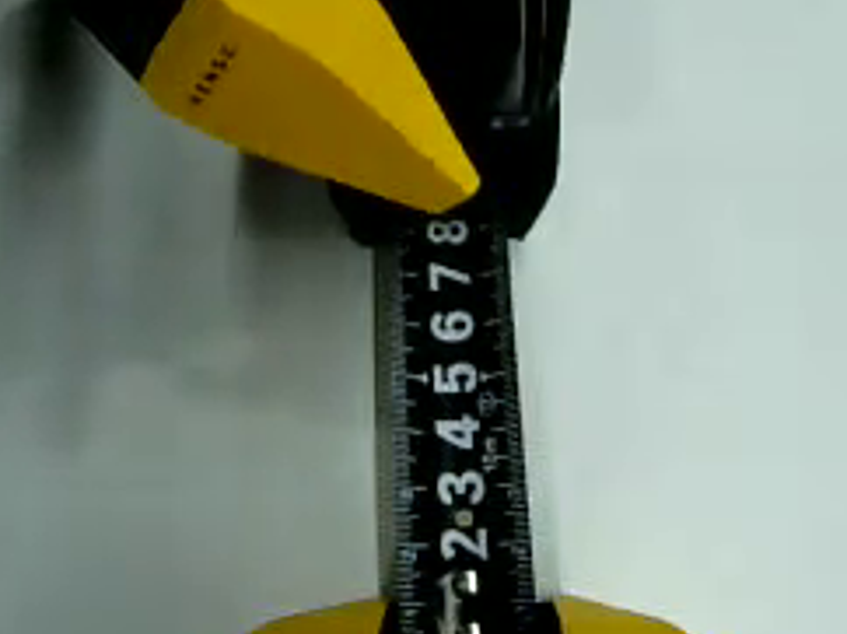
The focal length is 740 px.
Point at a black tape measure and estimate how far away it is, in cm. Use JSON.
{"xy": [449, 418], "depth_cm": 11.9}
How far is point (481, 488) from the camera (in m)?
0.115
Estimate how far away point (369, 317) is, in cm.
15.1
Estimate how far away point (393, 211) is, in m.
0.140
